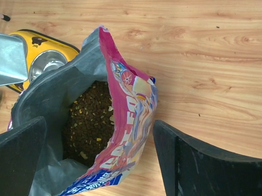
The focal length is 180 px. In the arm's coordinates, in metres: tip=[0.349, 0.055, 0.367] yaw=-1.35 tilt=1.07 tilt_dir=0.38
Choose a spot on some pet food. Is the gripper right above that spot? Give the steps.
Pet food: pixel (91, 121)
Where the gripper would land: (142, 127)
Error right in the image ~ -0.097 m
Error up in the image ~ 0.011 m
Image right, in the arm's axes = (cos(yaw), sin(yaw)) = (cos(-1.35), sin(-1.35)) = (0.219, -0.976)
Image up, in the arm's axes = (-sin(yaw), cos(yaw)) = (0.976, 0.219)
Move = error right * image right + error up * image up = -0.097 * (0.219, -0.976) + 0.011 * (0.976, 0.219) = (-0.011, 0.097) m
Target = tip + move = (0.349, 0.055) + (-0.011, 0.097) = (0.338, 0.152) m
Distance to move = sqrt((-0.011)**2 + 0.097**2) = 0.098 m
Lined up (within 0.02 m)? 0.098 >= 0.02, so no
